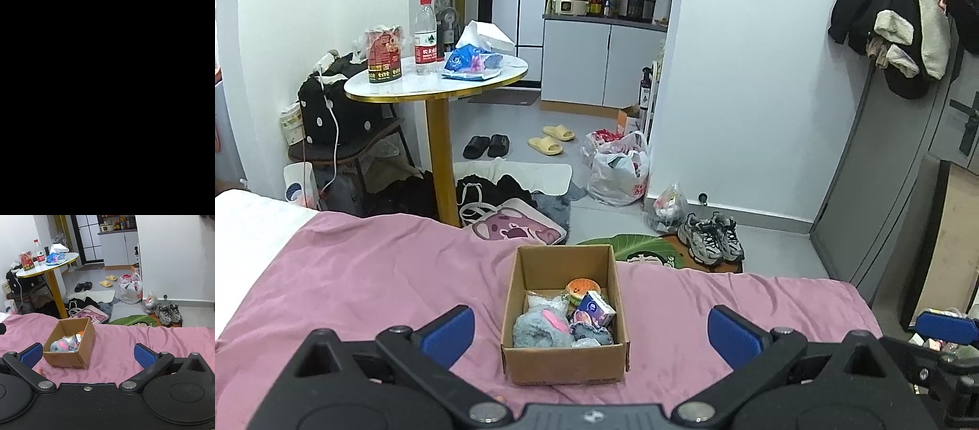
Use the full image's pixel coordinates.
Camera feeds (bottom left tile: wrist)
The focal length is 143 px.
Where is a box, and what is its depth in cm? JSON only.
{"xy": [69, 358], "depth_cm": 43.6}
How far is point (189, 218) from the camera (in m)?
0.780
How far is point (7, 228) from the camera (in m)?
1.292
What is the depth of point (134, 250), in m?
2.178
